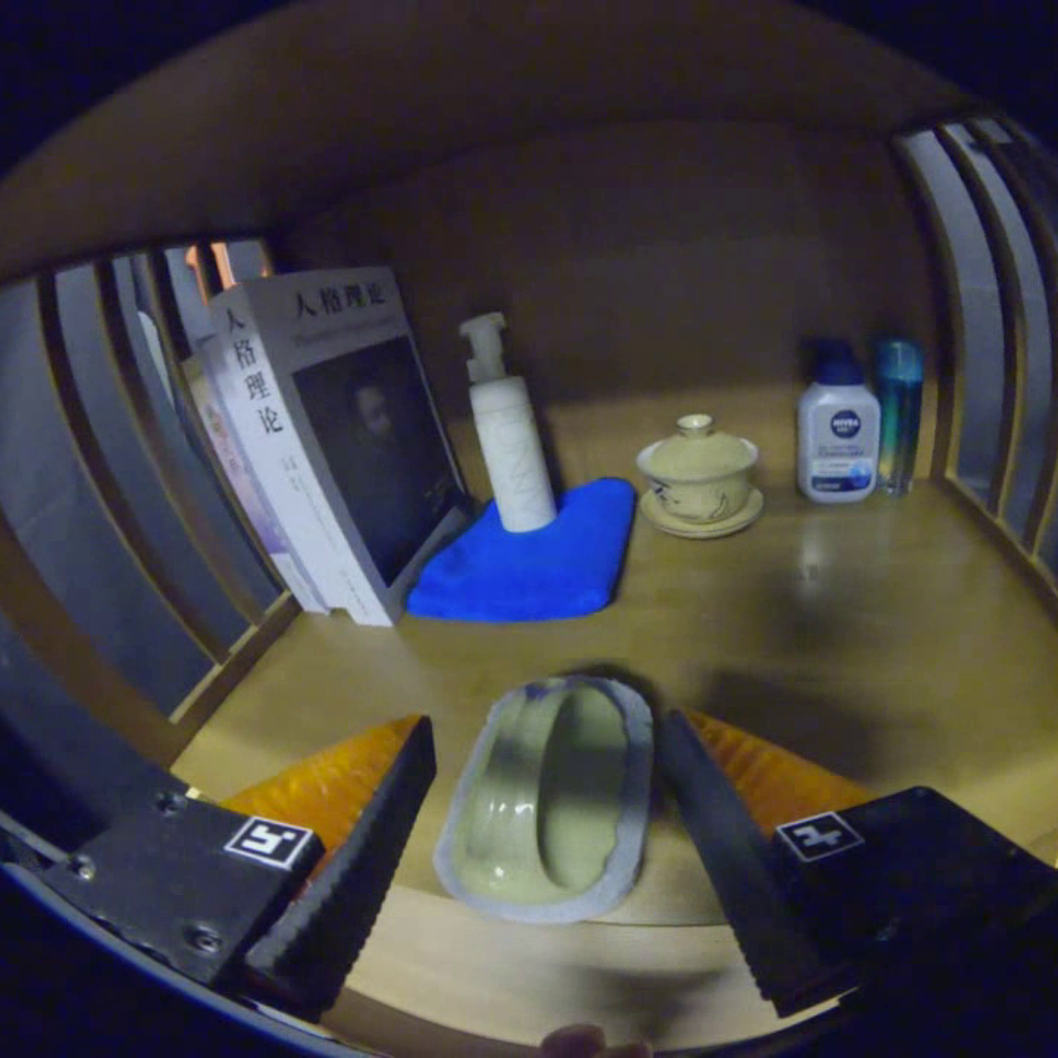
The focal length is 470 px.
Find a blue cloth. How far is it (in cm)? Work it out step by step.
Pixel: (507, 575)
Endpoints: (416, 583), (626, 540)
Span in the image = √((626 − 416)² + (583 − 540)²) = 214 px
True span ≈ 14.2 cm
Depth = focal length × true span ÷ span in the image = 470 × 14.2 ÷ 214 = 31.2 cm
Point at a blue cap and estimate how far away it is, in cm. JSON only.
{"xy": [898, 357], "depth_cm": 24.3}
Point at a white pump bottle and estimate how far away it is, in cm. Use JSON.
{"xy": [500, 398], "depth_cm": 31.3}
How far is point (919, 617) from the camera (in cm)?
19.9
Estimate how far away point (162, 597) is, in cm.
22.5
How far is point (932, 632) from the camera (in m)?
0.186
